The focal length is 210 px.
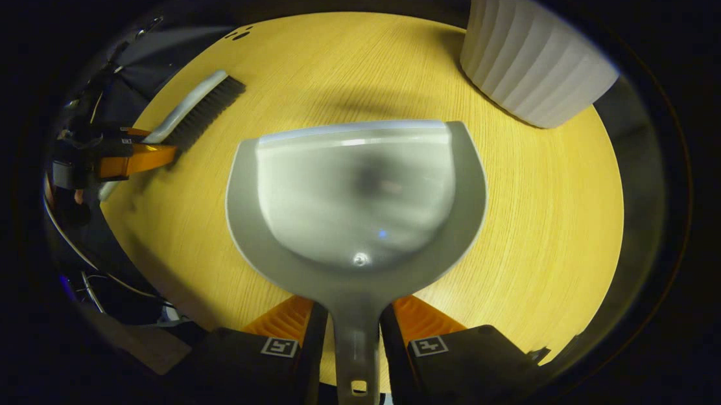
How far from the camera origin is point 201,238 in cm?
15.3

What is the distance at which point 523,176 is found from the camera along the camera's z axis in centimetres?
16.0

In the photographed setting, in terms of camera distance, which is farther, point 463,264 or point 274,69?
point 274,69

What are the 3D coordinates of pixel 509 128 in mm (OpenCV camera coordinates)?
(170, -93, 176)

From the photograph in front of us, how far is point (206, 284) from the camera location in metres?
0.14

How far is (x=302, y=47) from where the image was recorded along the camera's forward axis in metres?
0.23

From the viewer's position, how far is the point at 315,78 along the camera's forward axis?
0.20m

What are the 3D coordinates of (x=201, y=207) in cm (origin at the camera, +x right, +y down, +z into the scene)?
(-15.6, 0.7, 16.1)

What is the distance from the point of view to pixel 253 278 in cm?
14.5

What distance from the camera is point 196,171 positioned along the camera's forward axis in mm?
174

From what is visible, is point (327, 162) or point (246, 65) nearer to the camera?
point (327, 162)

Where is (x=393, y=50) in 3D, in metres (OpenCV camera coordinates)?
(0.049, -0.241, 0.212)

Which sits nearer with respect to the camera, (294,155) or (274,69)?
(294,155)

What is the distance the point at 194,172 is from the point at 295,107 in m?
0.14

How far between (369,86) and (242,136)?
0.484ft

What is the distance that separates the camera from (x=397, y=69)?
0.647 ft

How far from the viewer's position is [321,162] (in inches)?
6.28

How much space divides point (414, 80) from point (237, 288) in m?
0.30

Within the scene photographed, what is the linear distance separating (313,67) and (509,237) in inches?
12.10

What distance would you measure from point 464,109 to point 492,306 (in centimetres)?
22.1

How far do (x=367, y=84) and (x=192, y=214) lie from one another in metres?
0.24
